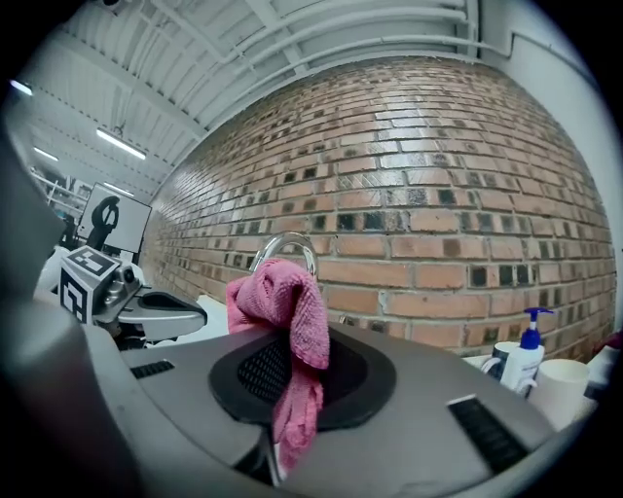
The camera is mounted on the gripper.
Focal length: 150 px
- depth from camera for the spot at pixel column 370, row 269
Give it in centimeters.
- 30.8 cm
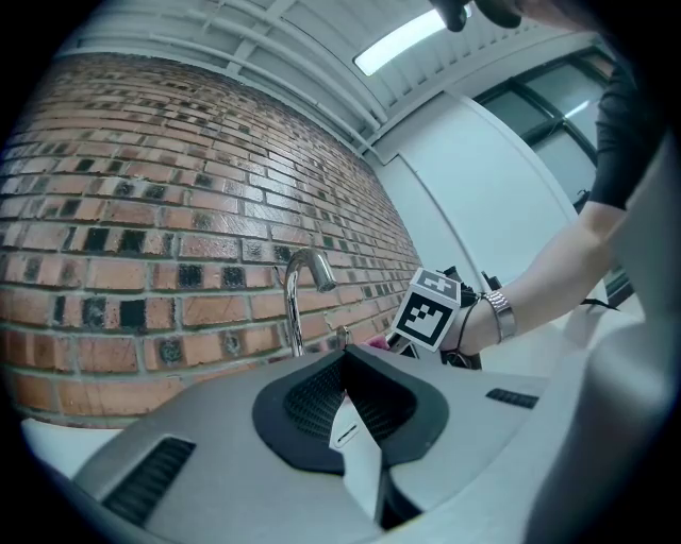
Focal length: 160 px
- depth from camera for the spot at pixel column 254, row 164
Give it in centimeters.
- 42.2 cm
